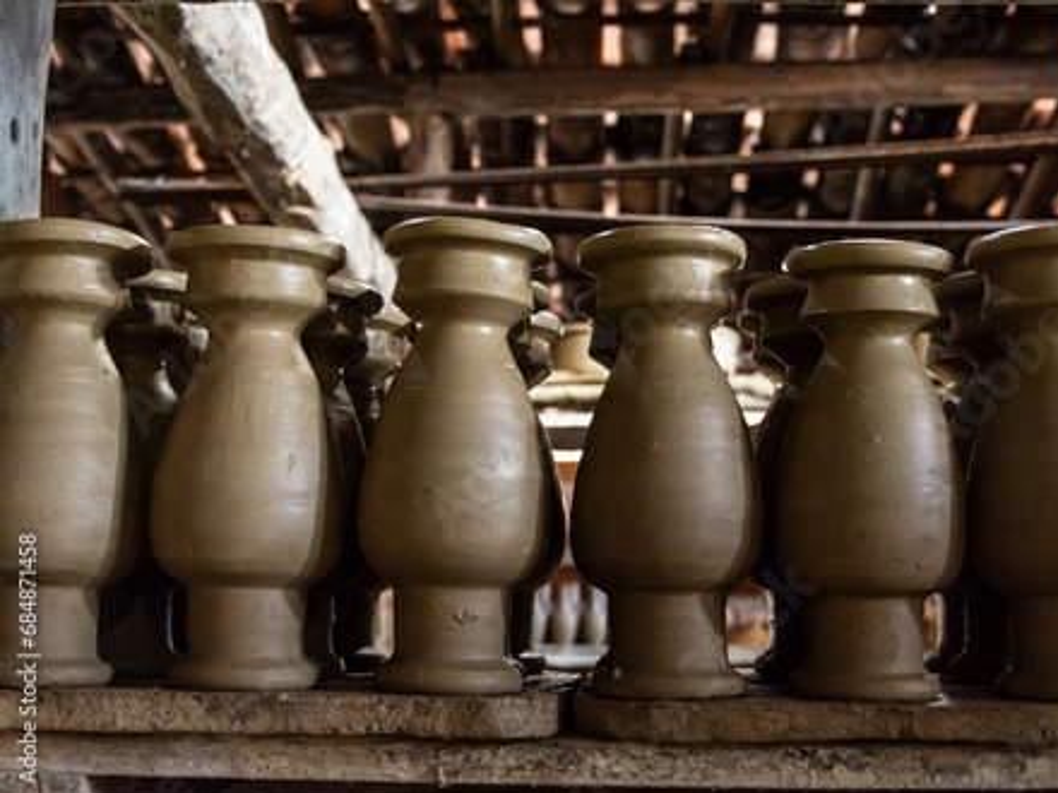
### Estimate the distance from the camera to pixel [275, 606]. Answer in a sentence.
Pixel [275, 606] sits about 42.6 inches away.

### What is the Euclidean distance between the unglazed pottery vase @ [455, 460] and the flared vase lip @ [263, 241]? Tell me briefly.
Around 7.5 inches, point to point.

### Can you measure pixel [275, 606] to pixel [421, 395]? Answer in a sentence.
The distance is about 6.5 inches.

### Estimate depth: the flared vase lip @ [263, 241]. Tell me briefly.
Estimated at 42.8 inches.

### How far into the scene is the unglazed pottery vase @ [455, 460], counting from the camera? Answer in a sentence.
Its depth is about 41.5 inches.

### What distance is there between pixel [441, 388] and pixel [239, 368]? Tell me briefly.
Just about 5.2 inches.

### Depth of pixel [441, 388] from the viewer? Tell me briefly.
Looks like 42.4 inches.

